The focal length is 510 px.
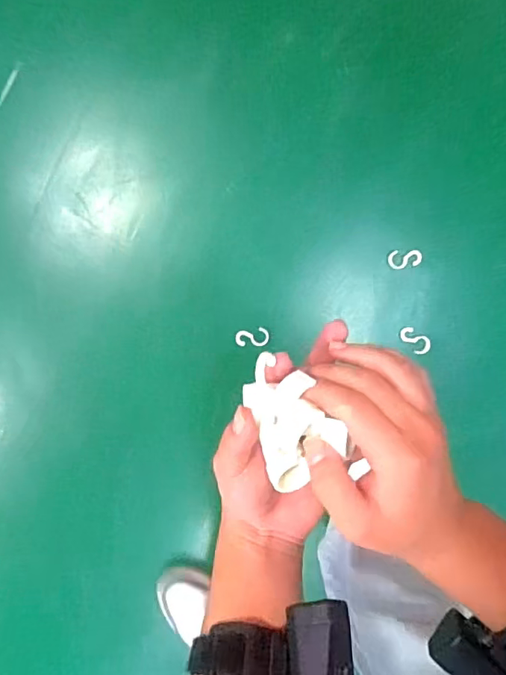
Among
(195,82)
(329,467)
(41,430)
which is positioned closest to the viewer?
(329,467)

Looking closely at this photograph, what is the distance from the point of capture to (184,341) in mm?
935

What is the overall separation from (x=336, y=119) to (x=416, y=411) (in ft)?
2.335

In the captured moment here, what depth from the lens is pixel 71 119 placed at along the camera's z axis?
89.4 centimetres

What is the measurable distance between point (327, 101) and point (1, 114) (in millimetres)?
562

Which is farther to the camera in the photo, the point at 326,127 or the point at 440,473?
the point at 326,127

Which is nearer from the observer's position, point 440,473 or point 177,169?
point 440,473

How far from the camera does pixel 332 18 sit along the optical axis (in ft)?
2.763

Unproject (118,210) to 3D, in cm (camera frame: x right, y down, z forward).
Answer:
(-23.8, -22.4, 90.6)

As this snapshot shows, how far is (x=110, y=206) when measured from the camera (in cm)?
90.8

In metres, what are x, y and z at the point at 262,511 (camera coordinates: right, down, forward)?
(0.006, 0.119, 0.351)

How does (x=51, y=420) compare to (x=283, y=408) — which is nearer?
(x=283, y=408)

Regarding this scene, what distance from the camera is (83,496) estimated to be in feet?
3.189

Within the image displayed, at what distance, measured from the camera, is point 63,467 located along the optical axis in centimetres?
97.2

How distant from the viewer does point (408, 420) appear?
0.294 meters

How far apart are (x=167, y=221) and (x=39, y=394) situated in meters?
0.406

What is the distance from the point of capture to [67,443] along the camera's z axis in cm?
96.9

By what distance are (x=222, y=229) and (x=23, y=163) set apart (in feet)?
1.221

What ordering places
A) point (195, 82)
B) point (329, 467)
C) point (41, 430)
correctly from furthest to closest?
point (41, 430), point (195, 82), point (329, 467)

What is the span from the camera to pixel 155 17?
86.6cm

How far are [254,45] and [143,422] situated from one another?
0.680 m

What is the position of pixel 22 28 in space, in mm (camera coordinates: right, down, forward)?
(-394, -530, 880)

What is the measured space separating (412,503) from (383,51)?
82.2 cm
